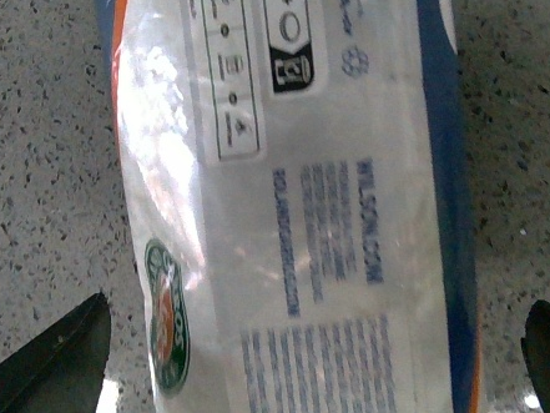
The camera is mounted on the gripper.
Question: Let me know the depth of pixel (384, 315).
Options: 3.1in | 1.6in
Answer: 3.1in

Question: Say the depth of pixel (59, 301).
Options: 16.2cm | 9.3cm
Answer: 16.2cm

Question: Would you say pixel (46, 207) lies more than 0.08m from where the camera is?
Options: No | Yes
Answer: Yes

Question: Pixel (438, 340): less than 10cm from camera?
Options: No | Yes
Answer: Yes

